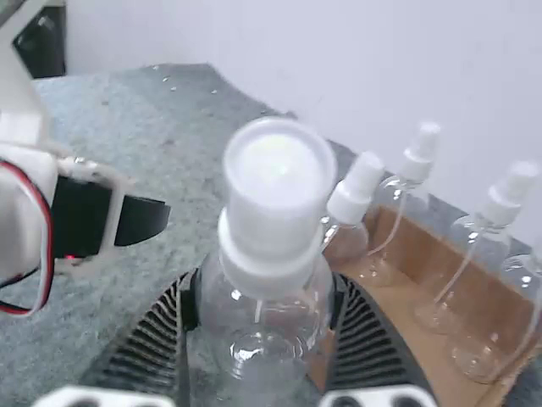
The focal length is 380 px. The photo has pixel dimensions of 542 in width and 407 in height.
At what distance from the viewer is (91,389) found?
0.242 ft

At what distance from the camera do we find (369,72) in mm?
520

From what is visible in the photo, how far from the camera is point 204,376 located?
25.4 cm

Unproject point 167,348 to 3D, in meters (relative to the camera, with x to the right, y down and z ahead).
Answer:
(-0.027, 0.034, 0.091)

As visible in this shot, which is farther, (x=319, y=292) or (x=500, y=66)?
(x=500, y=66)

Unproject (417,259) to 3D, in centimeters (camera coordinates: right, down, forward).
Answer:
(12.5, 5.0, 34.9)

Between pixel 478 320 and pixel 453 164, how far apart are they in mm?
227

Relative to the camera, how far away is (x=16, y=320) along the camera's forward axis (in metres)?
0.262

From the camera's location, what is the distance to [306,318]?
0.368 ft

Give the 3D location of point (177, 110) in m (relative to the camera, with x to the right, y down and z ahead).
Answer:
(-0.156, -0.143, 0.583)

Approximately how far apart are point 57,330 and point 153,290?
69 mm

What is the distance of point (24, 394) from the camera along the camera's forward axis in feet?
0.738

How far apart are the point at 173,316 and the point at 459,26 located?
46.3 centimetres

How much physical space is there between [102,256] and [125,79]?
560mm

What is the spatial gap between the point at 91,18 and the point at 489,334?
1084mm

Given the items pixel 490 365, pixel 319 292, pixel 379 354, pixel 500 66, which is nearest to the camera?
pixel 379 354

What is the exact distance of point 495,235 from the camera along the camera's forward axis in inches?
10.46

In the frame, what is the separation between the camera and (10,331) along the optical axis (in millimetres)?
255

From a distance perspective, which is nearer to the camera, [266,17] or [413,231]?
[413,231]

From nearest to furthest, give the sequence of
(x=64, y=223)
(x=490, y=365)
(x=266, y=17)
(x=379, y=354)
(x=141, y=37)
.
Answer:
(x=379, y=354), (x=64, y=223), (x=490, y=365), (x=266, y=17), (x=141, y=37)

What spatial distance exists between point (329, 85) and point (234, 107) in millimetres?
164

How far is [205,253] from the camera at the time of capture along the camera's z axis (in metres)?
0.345
